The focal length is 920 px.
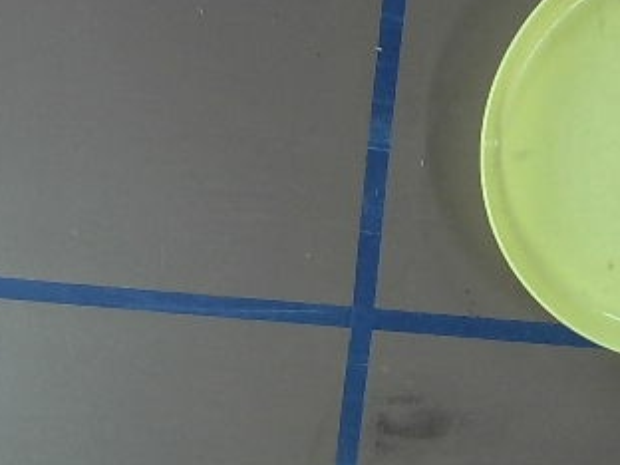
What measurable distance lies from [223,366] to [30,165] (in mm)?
127

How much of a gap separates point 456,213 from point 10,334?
0.210 meters

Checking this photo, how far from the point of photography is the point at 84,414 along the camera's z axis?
1.377ft

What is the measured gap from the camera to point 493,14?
0.407m

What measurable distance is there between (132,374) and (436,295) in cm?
14.4

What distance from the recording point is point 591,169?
414 millimetres

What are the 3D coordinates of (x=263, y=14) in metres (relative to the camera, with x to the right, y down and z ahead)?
(-0.021, -0.094, 0.402)

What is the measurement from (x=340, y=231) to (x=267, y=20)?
98mm

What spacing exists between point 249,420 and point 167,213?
0.339 ft

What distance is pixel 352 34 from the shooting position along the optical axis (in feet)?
1.327

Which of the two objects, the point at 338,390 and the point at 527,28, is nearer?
the point at 527,28

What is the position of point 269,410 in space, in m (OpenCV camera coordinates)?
(-0.019, 0.083, 0.424)

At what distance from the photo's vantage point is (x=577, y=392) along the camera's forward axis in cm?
43.1

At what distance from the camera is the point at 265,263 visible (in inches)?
16.34

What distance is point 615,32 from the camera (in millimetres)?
407

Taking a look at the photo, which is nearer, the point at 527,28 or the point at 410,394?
the point at 527,28

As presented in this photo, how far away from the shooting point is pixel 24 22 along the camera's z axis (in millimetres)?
396

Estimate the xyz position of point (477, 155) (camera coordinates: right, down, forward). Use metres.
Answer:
(0.073, -0.033, 0.414)

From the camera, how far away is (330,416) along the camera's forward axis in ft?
1.397

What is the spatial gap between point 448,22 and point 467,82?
0.027m
